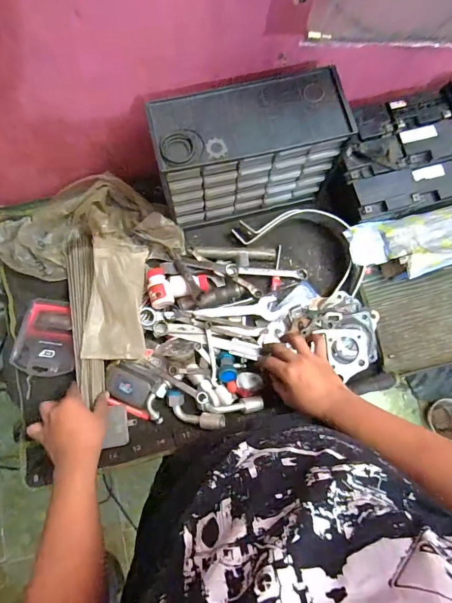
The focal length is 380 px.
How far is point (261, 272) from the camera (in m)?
0.698
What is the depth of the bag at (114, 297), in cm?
66.3
